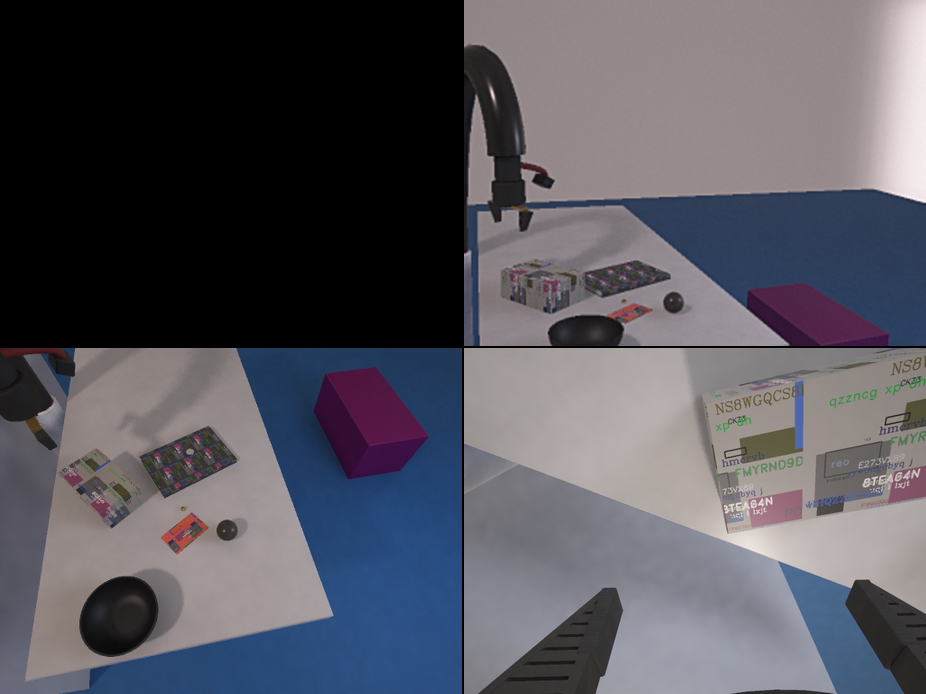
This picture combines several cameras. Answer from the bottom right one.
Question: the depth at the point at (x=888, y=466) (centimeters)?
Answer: Roughly 16.9 cm from the viewpoint.

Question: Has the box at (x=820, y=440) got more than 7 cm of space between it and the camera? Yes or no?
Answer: yes

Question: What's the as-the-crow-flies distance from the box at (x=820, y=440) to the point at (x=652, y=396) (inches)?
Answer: It comes to 5.1 in.

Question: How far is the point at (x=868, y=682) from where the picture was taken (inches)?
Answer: About 71.4 in.

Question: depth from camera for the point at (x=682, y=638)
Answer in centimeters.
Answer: It's roughly 42.1 cm from the lens.

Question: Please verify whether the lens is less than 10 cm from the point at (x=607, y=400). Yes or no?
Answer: no

